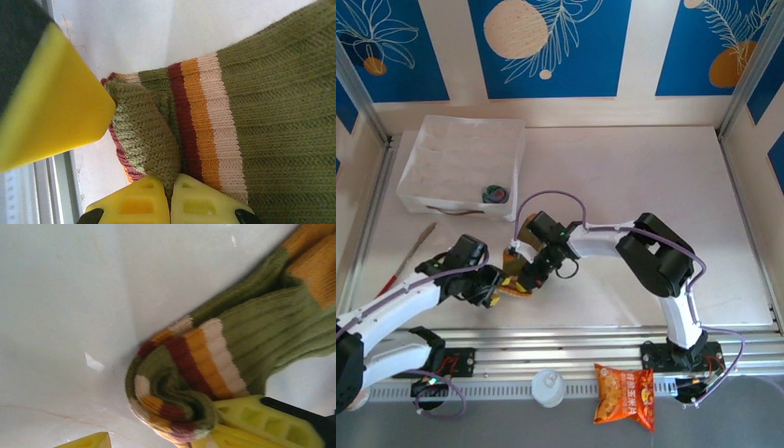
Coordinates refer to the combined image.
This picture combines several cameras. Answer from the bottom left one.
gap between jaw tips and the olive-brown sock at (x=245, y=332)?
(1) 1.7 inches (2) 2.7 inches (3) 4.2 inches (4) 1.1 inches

(2)

